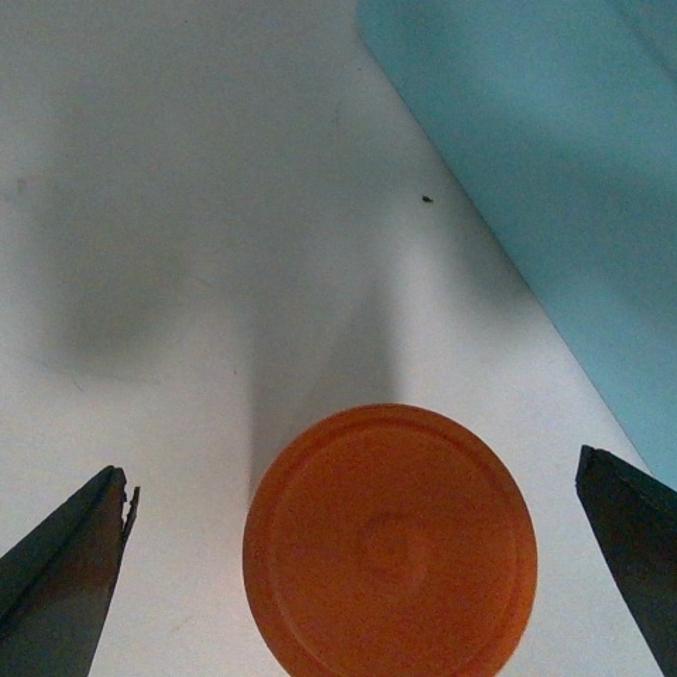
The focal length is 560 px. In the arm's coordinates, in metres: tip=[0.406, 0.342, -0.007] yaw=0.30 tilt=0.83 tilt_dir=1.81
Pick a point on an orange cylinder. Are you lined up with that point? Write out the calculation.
Orange cylinder: at (389, 539)
Where the gripper would land, going straight down: (328, 471)
Offset right in the picture ~ 0.008 m
Offset up in the picture ~ -0.011 m
Picture right, in the arm's axes = (cos(yaw), sin(yaw)) = (cos(0.30), sin(0.30)) = (0.955, 0.296)
Picture up, in the arm's axes = (-sin(yaw), cos(yaw)) = (-0.296, 0.955)
Move = offset right * picture right + offset up * picture up = 0.008 * (0.955, 0.296) + (-0.011) * (-0.296, 0.955) = (0.011, -0.008) m
New position = tip + move = (0.406, 0.342) + (0.011, -0.008) = (0.417, 0.334) m
Length of the move = sqrt(0.011**2 + (-0.008)**2) = 0.014 m
Lined up (within 0.02 m)? 0.014 < 0.02, so yes
